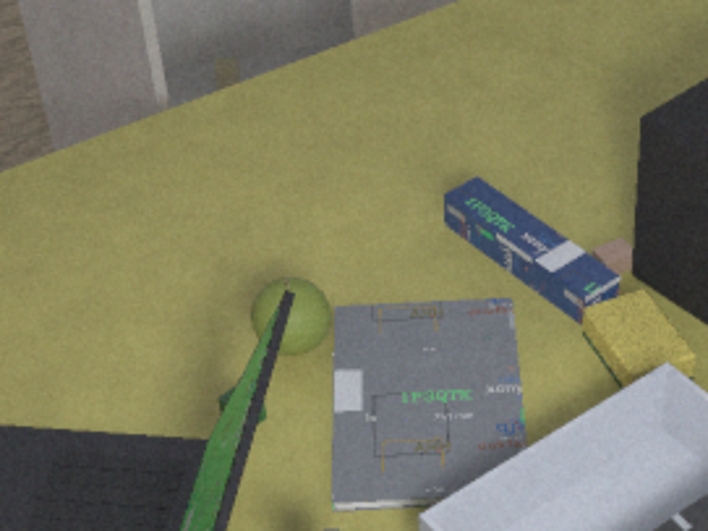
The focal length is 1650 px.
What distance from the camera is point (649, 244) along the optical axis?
59.07 inches

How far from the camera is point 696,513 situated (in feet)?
3.99

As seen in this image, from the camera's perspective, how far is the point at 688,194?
142.2 cm

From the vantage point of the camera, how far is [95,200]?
5.529ft

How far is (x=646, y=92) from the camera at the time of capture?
1767 mm

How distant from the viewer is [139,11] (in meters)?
1.82
